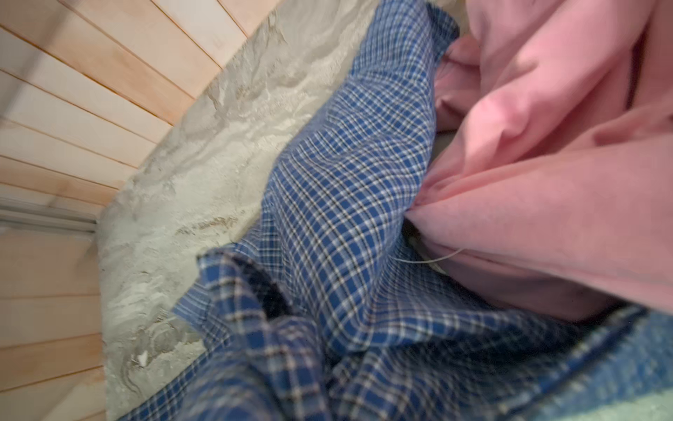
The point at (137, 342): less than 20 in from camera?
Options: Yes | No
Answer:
Yes
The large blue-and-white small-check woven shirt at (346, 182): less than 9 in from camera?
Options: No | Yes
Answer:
Yes
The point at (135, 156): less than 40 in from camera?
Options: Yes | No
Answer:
Yes
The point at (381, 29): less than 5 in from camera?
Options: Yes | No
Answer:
No
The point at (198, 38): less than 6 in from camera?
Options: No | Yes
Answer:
No
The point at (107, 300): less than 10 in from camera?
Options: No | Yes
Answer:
No
